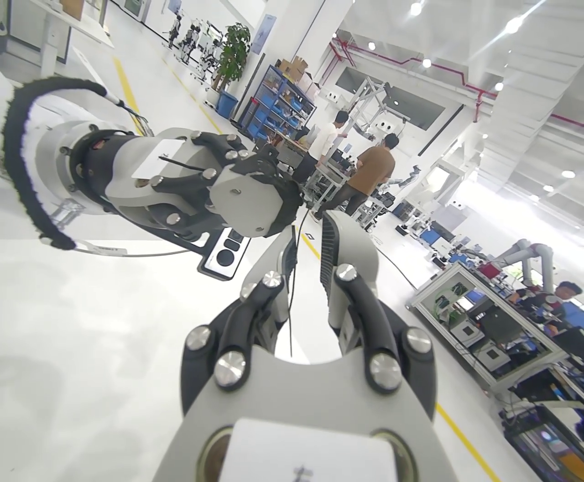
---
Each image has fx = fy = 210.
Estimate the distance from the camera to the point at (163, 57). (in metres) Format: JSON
{"result_m": 4.92}
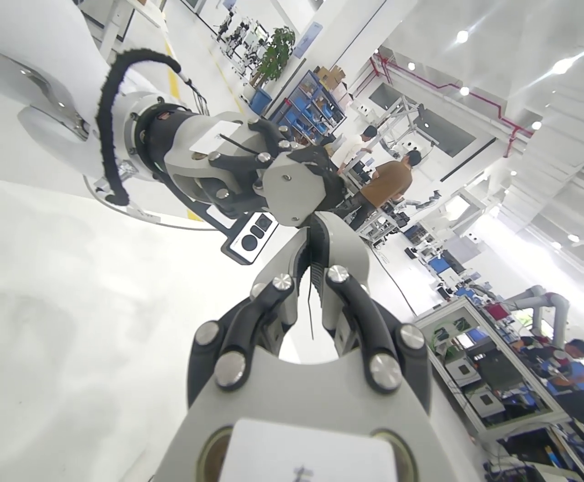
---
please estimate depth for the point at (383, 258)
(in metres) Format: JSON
{"result_m": 4.62}
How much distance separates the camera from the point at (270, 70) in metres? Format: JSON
{"result_m": 4.60}
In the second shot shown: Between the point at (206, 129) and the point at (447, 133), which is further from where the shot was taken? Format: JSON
{"result": "point at (447, 133)"}
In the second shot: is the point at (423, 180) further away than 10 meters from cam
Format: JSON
{"result": false}
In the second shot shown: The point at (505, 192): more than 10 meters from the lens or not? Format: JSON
{"result": false}
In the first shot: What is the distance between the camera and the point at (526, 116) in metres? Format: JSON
{"result_m": 3.76}
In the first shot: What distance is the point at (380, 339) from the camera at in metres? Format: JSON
{"result_m": 0.06}
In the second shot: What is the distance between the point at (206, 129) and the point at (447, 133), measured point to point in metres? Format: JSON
{"result_m": 7.31}
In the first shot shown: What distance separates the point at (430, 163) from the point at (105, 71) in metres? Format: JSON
{"result_m": 6.87}
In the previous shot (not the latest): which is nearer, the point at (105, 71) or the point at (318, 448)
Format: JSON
{"result": "point at (318, 448)"}
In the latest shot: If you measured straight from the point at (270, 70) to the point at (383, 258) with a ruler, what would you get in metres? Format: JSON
{"result_m": 4.96}
